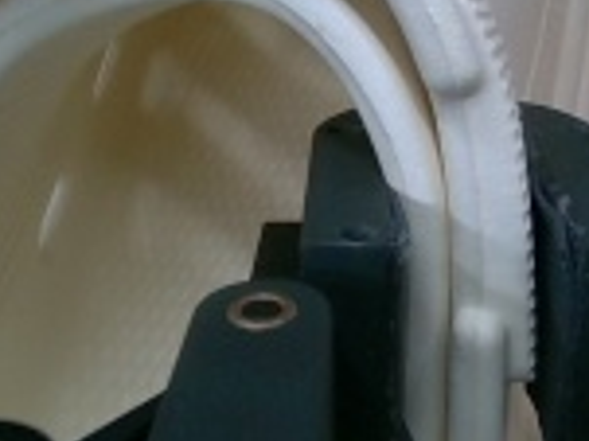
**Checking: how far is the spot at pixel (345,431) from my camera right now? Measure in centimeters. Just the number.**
8.1

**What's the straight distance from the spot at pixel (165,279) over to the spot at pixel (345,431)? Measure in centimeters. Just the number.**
11.4

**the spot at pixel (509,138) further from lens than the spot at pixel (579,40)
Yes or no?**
No.

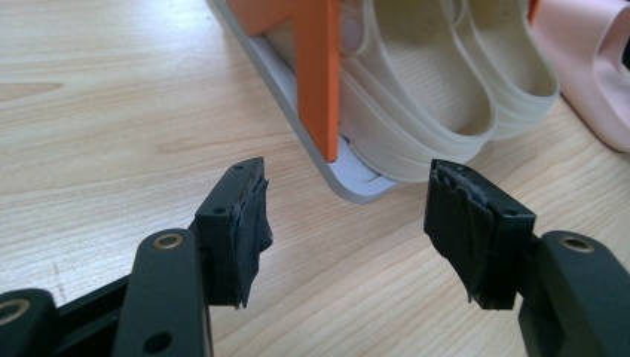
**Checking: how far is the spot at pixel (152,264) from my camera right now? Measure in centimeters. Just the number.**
6.3

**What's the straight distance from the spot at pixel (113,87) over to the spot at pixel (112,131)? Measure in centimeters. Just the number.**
3.1

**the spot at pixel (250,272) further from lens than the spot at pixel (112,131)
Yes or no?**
No.

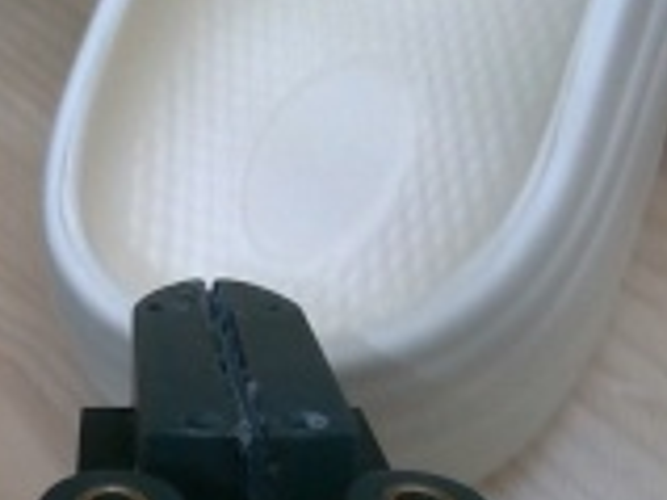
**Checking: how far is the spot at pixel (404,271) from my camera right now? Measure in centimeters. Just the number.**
15.6

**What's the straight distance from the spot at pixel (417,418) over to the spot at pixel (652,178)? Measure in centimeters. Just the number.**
8.2

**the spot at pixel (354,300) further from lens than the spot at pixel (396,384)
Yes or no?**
Yes.

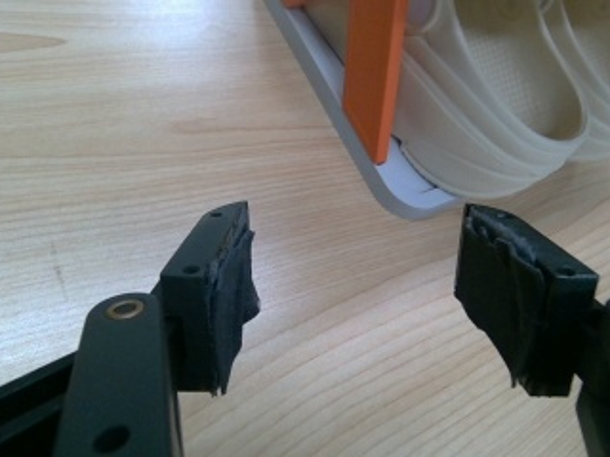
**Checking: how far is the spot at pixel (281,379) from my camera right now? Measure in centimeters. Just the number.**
16.0

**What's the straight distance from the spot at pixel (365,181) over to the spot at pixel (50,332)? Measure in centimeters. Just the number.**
15.2

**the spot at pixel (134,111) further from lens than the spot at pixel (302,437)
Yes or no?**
Yes.

